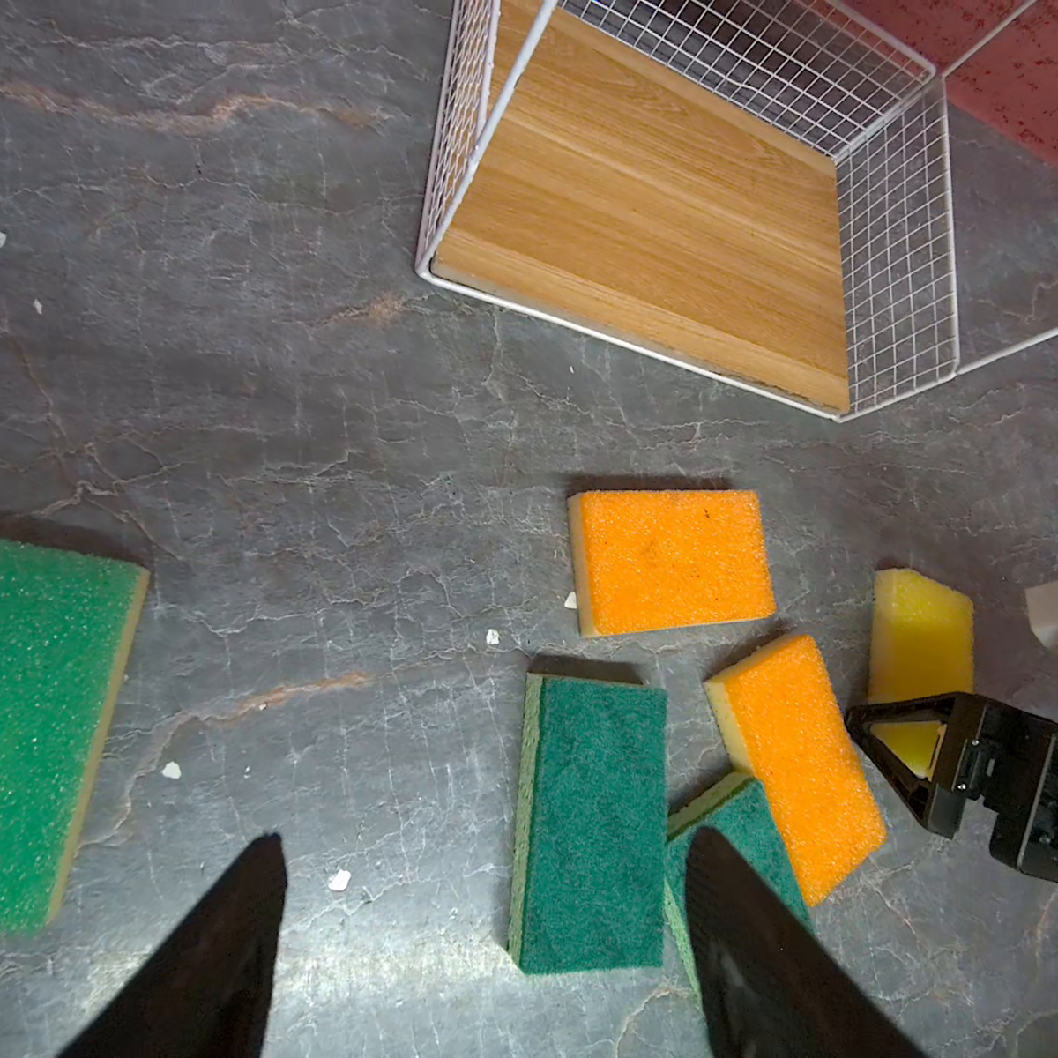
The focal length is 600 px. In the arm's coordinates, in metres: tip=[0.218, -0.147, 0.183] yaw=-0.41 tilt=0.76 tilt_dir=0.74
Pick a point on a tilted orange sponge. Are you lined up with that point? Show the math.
Tilted orange sponge: pixel (794, 762)
Spot straight below the gripper: (326, 742)
Error right in the picture ≈ 0.247 m
Error up in the picture ≈ -0.018 m
Picture right, in the arm's axes = (cos(yaw), sin(yaw)) = (cos(-0.41), sin(-0.41)) = (0.917, -0.399)
Picture up, in the arm's axes = (-sin(yaw), cos(yaw)) = (0.399, 0.917)
Move = error right × picture right + error up × picture up = 0.247 × (0.917, -0.399) + (-0.018) × (0.399, 0.917) = (0.219, -0.115) m
Goal = tip + move = (0.218, -0.147) + (0.219, -0.115) = (0.437, -0.262) m
Distance to move = √(0.219² + (-0.115)²) = 0.247 m
Lined up (within 0.02 m)? 0.247 ≥ 0.02, so no
